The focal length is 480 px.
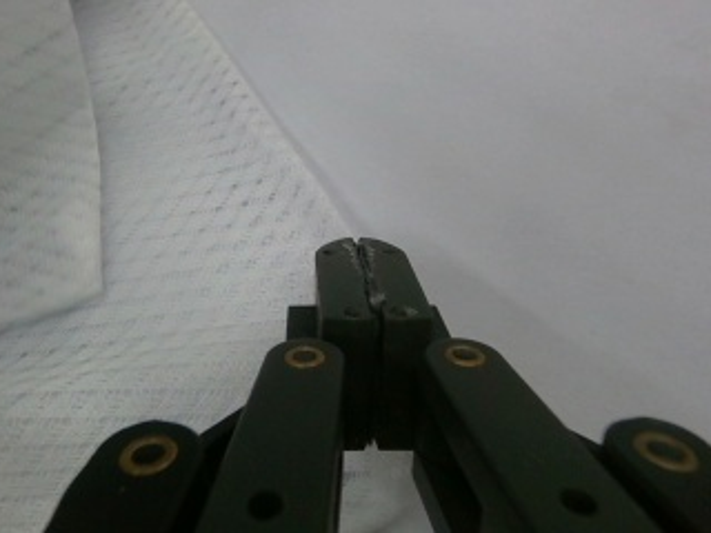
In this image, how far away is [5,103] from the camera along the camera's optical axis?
143 mm

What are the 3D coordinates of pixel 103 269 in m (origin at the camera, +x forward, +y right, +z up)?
(0.124, -0.067, -0.001)

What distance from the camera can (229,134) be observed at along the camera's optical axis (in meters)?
0.138

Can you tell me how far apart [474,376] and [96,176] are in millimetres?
126

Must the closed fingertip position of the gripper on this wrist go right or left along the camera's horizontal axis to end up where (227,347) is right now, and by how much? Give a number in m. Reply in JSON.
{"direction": "left", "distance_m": 0.031}

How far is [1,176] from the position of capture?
0.453 feet

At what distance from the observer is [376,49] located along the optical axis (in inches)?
5.95

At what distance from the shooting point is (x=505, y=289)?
11.6cm

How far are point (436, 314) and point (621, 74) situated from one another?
102 mm

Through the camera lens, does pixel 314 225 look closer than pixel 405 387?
No

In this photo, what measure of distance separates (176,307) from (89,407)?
0.094ft

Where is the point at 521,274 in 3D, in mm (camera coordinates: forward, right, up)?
(118, 39, -2)

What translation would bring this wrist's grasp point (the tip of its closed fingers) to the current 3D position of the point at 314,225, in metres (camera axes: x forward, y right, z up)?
(0.003, -0.012, 0.018)

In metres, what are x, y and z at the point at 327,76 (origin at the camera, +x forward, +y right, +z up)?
(0.148, -0.009, 0.058)

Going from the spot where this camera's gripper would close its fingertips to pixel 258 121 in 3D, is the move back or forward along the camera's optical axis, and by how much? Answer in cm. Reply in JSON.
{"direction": "forward", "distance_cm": 2.5}

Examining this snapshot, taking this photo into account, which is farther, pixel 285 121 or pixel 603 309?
pixel 285 121

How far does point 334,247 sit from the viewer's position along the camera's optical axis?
0.337ft

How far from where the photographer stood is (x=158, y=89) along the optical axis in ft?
0.507

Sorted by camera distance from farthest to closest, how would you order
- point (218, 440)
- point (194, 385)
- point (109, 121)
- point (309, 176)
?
point (109, 121)
point (309, 176)
point (194, 385)
point (218, 440)

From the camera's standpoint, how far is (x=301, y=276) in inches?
4.40

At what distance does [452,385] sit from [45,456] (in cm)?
8.8

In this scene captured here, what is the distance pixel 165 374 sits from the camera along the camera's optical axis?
0.348ft

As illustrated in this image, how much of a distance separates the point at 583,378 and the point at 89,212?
0.133 metres

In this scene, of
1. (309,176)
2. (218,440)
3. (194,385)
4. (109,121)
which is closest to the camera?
(218,440)

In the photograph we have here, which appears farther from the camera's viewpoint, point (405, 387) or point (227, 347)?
point (227, 347)

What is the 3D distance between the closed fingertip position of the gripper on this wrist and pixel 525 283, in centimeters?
3.8
